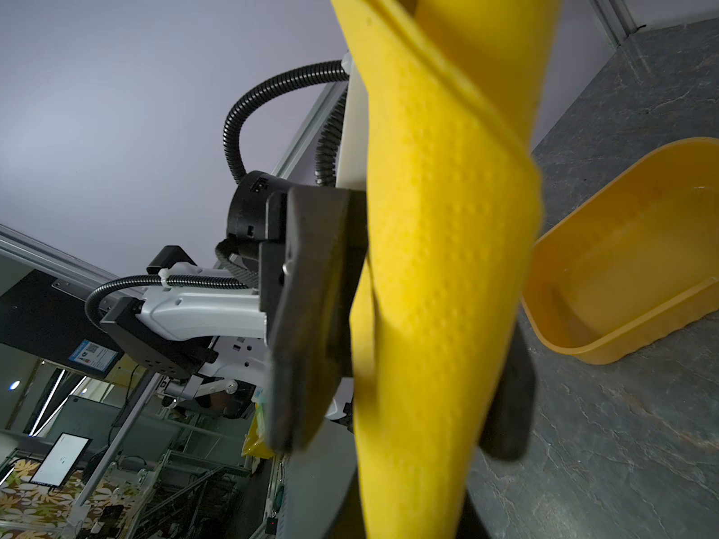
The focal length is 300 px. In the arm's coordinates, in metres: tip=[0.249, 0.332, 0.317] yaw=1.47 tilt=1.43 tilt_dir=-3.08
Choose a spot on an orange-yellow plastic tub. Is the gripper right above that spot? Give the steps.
Orange-yellow plastic tub: pixel (691, 231)
Spot straight below the gripper: below the picture
Offset right in the picture ≈ 0.146 m
Offset up in the picture ≈ 0.235 m
Picture right, in the arm's axes = (cos(yaw), sin(yaw)) = (cos(1.47), sin(1.47)) = (0.101, 0.995)
Picture up, in the arm's axes = (-sin(yaw), cos(yaw)) = (-0.995, 0.101)
Move = offset right × picture right + offset up × picture up = 0.146 × (0.101, 0.995) + 0.235 × (-0.995, 0.101) = (-0.219, 0.169) m
Goal = tip + move = (0.249, 0.332) + (-0.219, 0.169) = (0.030, 0.501) m
Length of the move = √((-0.219)² + 0.169²) = 0.277 m
Lined up (within 0.02 m)? 0.277 ≥ 0.02, so no
